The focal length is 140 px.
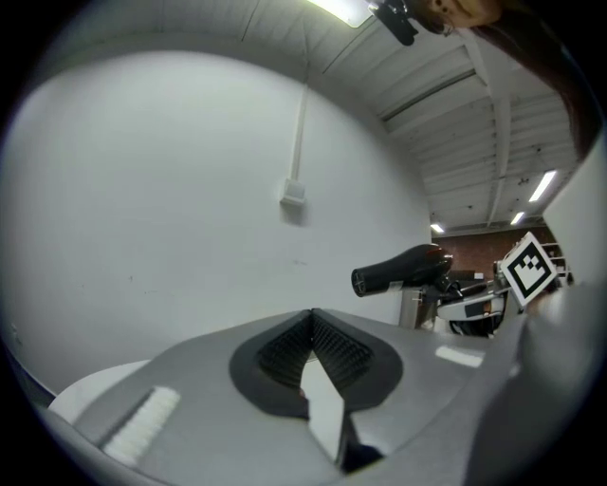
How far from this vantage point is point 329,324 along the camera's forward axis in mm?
87

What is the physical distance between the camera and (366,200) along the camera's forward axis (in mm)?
793

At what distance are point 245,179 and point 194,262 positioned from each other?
1.058 feet

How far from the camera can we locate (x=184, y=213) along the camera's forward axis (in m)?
0.36

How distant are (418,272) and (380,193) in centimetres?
86.2

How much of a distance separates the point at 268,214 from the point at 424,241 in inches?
65.83

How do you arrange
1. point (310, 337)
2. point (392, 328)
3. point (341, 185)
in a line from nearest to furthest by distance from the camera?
1. point (392, 328)
2. point (310, 337)
3. point (341, 185)

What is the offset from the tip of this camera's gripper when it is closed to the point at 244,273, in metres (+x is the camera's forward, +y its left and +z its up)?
(0.335, 0.209, -0.052)

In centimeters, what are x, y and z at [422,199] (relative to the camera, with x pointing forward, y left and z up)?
(142.3, -143.1, 51.6)

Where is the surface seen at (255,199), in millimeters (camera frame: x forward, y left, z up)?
(480, 176, 150)

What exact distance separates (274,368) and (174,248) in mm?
473

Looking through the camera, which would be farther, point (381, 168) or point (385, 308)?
point (381, 168)

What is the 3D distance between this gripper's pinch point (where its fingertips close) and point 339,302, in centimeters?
59.3

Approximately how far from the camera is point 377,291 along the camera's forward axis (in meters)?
0.20

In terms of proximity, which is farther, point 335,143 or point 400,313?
point 400,313

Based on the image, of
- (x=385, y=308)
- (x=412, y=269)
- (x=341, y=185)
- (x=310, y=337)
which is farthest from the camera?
(x=385, y=308)

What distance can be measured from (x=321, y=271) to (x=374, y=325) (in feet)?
1.72

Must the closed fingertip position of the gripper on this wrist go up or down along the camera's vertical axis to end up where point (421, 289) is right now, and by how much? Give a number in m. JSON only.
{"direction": "down", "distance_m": 0.026}

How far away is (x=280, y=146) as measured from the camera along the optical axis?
21.17 inches

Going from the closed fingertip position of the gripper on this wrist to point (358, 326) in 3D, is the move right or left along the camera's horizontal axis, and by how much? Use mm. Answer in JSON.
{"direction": "right", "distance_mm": 26}

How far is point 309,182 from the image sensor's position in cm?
59.9

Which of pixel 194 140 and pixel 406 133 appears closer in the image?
pixel 194 140

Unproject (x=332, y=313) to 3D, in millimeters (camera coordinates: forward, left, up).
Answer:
(100, -21, -54)

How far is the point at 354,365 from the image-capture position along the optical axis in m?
0.06

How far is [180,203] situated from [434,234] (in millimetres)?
5556

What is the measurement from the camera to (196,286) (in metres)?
0.37

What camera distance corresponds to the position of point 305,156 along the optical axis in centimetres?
60.0
